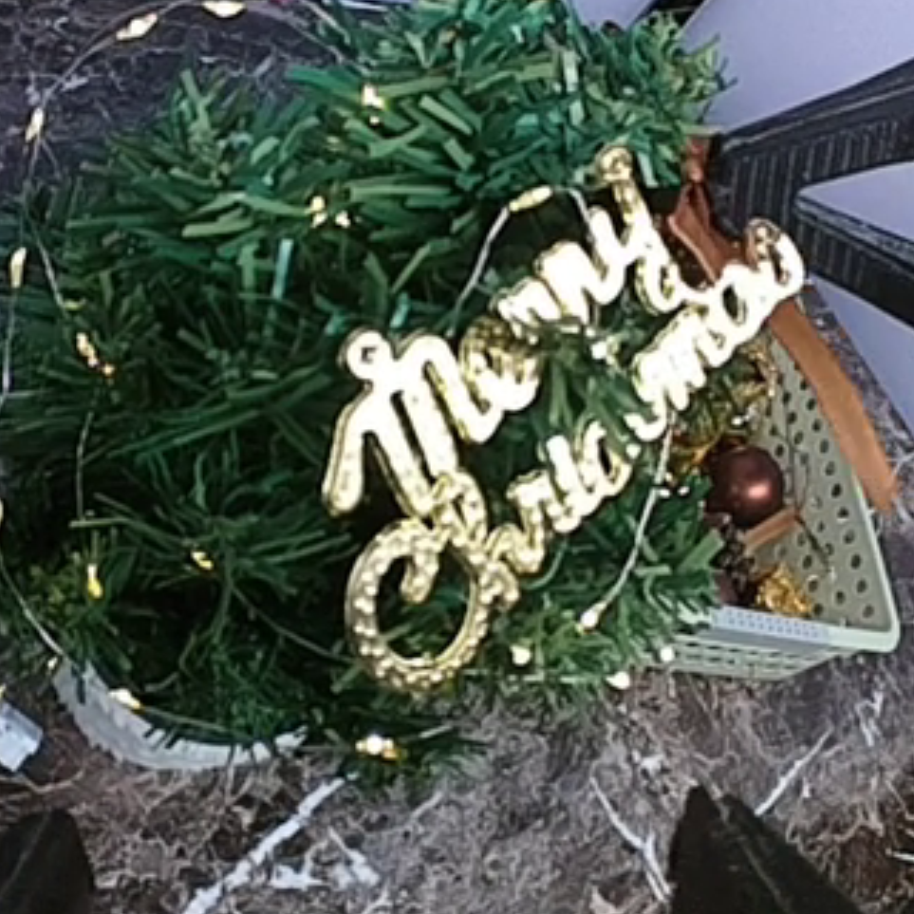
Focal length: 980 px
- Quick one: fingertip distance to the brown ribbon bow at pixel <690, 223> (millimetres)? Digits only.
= 119
